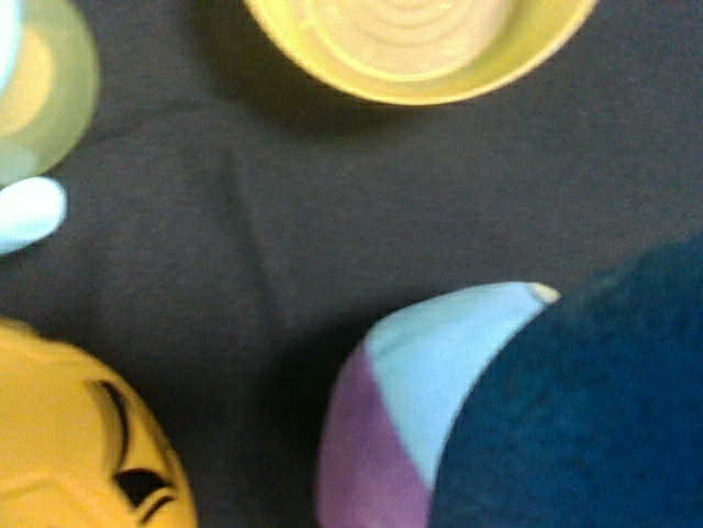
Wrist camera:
A string stretched from the spot at (x=62, y=383) to the spot at (x=664, y=112) would measure 8.9 in.
The range from the camera to the spot at (x=220, y=102) is 10.0 in.
The camera sees the spot at (x=365, y=432) at a depth of 7.0 in.
Of the pair the spot at (x=366, y=201) and the spot at (x=62, y=383), the one farther out is the spot at (x=366, y=201).
